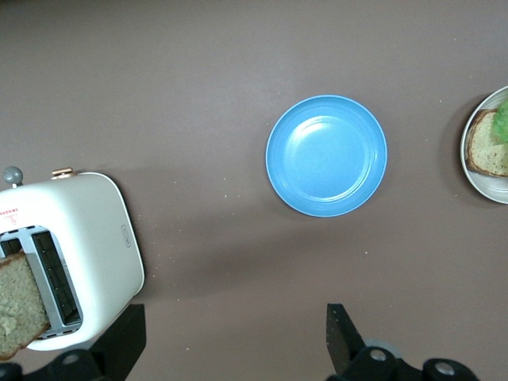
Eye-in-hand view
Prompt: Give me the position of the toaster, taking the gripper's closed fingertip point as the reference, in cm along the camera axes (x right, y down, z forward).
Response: (-22.6, -2.9, 21.9)

